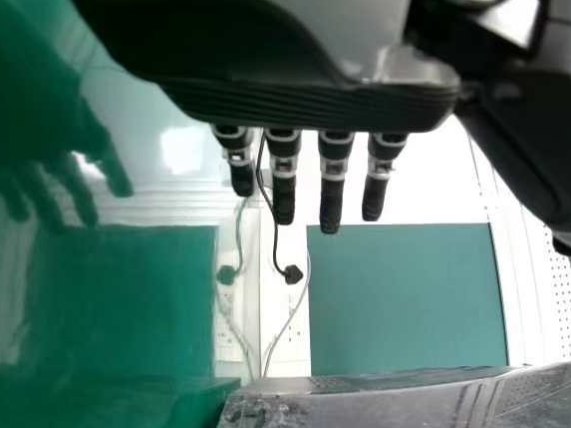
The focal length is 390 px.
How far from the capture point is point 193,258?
0.264 metres

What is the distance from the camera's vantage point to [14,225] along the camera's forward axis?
0.084 m

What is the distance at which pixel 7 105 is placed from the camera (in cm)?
8.1

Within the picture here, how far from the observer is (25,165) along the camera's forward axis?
0.289ft

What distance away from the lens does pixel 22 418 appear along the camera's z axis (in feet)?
0.255

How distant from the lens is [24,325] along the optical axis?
8.5cm

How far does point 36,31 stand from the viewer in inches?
3.43
